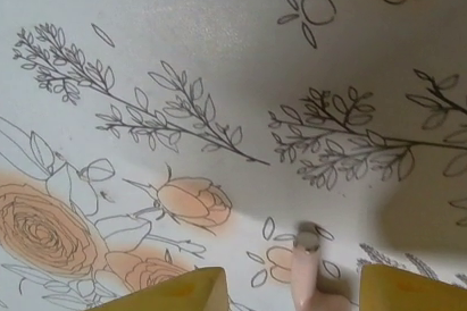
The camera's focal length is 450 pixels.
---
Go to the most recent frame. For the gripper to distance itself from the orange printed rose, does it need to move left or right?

right

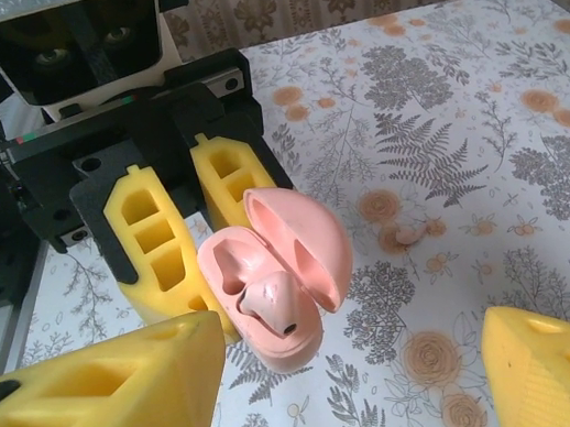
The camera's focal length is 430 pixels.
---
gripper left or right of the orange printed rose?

left

